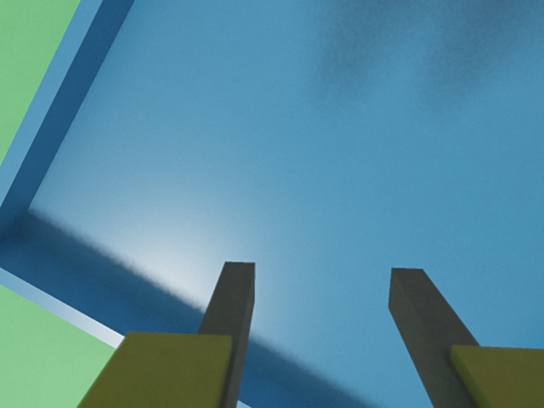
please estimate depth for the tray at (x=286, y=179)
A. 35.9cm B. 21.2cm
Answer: B.
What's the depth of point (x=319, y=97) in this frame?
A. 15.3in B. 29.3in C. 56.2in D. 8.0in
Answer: D.
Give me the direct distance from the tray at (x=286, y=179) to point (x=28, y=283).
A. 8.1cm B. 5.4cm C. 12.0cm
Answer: C.
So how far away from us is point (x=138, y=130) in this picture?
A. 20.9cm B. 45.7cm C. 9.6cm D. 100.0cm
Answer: A.
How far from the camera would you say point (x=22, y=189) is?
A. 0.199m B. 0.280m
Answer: A.
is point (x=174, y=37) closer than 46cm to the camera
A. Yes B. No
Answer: A.
